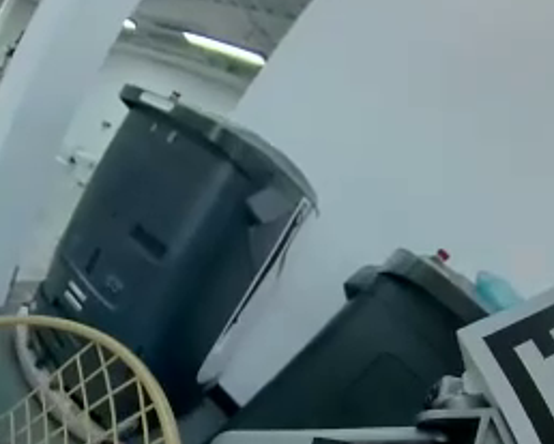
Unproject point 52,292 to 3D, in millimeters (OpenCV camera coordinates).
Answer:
(-703, 178, 867)

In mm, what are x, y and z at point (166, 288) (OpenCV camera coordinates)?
(-275, 157, 779)

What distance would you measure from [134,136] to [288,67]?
3.318ft

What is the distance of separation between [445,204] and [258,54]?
115.08 inches

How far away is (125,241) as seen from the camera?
0.79 meters

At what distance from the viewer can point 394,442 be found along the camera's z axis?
4.10 inches

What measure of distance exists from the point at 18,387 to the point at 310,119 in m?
1.54

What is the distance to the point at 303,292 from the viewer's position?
4.250 ft

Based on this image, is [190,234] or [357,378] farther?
[190,234]

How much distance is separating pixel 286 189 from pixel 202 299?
14.24 inches

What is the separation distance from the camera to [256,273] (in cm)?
93.9

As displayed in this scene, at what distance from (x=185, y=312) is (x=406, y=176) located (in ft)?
3.16

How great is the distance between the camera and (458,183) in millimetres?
1233

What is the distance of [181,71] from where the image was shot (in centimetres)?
474.2

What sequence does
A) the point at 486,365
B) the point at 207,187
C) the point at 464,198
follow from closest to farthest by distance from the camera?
1. the point at 486,365
2. the point at 207,187
3. the point at 464,198

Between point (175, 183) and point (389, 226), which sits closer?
point (175, 183)

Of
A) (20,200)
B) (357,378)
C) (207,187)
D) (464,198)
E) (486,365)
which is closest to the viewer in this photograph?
(486,365)

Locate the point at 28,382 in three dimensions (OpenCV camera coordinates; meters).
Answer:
(-0.792, 0.461, 0.755)

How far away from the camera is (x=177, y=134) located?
0.79 m

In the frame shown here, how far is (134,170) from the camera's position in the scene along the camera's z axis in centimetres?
82.4

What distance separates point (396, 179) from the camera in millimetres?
1310

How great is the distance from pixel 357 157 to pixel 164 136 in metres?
0.82

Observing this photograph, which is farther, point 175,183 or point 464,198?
point 464,198
